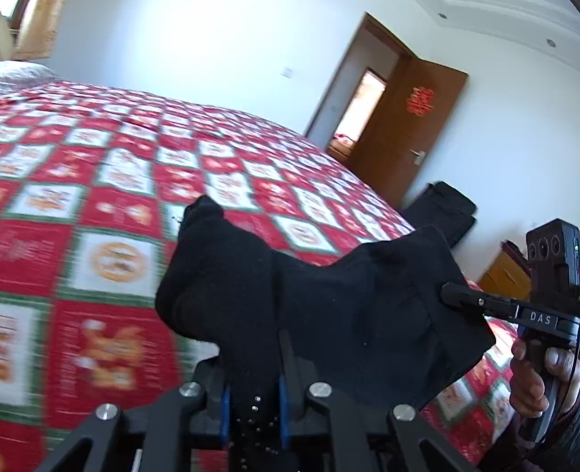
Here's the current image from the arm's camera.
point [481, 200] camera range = 1.98 m
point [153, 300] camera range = 0.20 m
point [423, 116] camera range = 2.39 m
